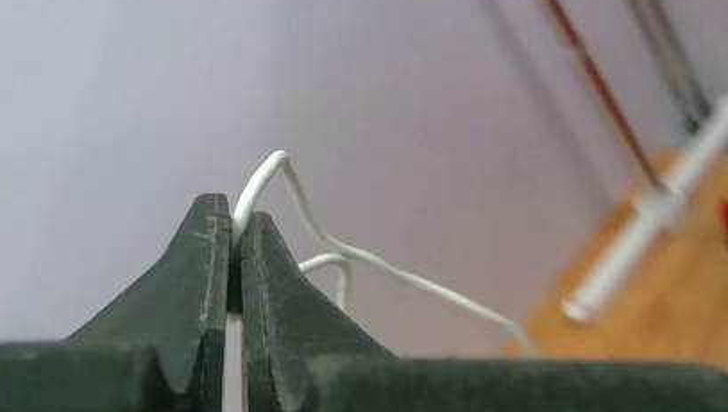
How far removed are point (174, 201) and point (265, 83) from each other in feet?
0.47

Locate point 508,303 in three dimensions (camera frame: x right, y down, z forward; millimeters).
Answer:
(167, 113, 973)

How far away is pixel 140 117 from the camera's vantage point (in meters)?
0.67

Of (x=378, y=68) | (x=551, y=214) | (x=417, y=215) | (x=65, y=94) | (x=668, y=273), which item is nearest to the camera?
(x=65, y=94)

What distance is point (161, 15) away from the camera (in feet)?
2.17

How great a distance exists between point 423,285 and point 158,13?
0.41m

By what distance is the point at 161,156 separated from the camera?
0.69m

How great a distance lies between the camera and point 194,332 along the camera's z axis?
0.09 metres

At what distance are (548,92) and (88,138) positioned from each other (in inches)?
22.04

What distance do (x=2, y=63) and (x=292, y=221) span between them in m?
0.32

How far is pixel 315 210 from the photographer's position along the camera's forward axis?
79.2cm

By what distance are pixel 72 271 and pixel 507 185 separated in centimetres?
51.4

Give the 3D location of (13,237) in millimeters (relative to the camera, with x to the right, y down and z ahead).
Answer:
(-295, 28, 619)

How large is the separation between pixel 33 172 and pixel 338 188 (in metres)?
0.31

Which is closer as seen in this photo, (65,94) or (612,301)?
(65,94)

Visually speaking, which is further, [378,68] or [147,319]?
[378,68]

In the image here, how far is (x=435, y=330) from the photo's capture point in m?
0.91

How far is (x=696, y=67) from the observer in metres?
1.05

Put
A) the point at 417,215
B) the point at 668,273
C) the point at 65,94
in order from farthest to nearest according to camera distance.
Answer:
the point at 668,273, the point at 417,215, the point at 65,94

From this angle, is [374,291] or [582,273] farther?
[582,273]

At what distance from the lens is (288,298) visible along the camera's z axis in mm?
99

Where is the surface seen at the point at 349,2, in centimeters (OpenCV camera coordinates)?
(-1.6, -20.6, 77.6)

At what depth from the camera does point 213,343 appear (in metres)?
0.09
